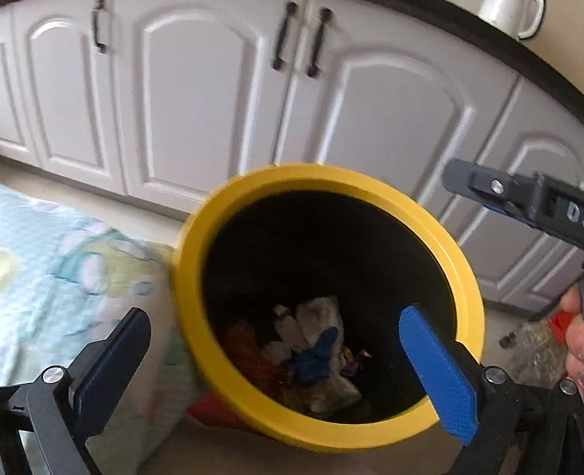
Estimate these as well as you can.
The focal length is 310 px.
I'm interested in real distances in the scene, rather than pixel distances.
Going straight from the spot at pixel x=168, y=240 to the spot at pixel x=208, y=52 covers 55 centimetres.
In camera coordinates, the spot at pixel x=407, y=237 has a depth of 32 centimetres.
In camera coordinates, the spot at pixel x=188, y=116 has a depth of 58 centimetres.
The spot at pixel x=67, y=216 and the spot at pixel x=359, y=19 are 49 centimetres apart.
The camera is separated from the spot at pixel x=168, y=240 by 85 centimetres.
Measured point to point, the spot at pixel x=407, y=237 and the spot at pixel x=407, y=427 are 21 centimetres apart.
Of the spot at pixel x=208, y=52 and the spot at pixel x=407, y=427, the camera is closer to the spot at pixel x=407, y=427.
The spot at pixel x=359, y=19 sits 40 centimetres from the camera.
